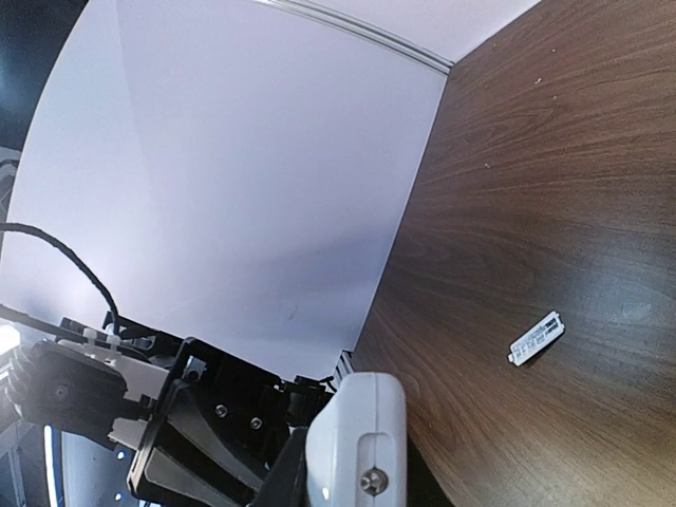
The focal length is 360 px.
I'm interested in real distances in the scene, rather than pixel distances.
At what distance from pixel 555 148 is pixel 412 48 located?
1.876 feet

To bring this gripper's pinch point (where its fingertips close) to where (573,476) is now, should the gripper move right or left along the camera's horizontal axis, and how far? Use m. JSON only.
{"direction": "right", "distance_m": 0.165}

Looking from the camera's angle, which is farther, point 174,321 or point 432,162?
point 174,321

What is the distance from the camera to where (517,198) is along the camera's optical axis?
37.8 centimetres

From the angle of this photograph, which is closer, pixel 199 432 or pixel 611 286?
pixel 199 432

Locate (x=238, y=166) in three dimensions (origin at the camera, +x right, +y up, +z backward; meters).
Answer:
(-0.222, 0.180, -0.725)

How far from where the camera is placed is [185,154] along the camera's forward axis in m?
0.702

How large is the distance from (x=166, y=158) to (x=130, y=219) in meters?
0.155

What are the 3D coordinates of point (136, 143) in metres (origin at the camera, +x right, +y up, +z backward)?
(-0.456, 0.239, -0.678)

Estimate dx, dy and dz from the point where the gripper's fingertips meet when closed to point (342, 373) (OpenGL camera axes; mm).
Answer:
(-2, -214, -668)

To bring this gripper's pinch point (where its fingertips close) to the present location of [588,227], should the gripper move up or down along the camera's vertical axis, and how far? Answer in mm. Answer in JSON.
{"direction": "up", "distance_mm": 75}

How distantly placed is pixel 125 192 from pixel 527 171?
76.2cm

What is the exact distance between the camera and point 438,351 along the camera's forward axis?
1.436 feet

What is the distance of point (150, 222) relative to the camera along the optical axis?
0.702 meters

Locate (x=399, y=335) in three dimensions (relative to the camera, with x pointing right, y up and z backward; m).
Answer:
(0.091, -0.135, -0.562)

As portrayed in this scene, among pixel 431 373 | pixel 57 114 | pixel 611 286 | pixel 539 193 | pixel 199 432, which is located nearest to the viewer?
pixel 199 432

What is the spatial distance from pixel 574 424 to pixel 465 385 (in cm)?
15.6

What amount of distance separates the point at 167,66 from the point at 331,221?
52.4 centimetres

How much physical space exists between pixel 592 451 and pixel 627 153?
0.777 ft

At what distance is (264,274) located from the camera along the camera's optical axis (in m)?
0.756

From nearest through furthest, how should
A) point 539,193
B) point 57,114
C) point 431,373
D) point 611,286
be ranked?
point 611,286
point 539,193
point 431,373
point 57,114

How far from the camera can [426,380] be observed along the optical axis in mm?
439

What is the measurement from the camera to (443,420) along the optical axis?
1.215 ft

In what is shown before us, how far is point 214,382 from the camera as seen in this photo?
18.0cm

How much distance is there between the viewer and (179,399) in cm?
14.7

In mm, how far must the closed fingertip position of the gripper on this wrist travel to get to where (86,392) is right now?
117
